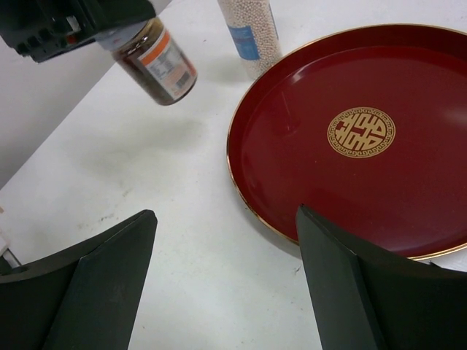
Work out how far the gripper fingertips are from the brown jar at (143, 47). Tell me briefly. Distance from the claw tips to the brown jar at (143, 47) is estimated at 20 cm.
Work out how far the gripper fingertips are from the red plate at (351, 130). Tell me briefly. Distance from the claw tips to the red plate at (351, 130) is estimated at 23 cm.
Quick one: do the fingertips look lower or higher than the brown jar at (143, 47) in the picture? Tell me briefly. In the picture, the fingertips appear lower than the brown jar at (143, 47).
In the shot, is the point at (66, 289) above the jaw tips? No.
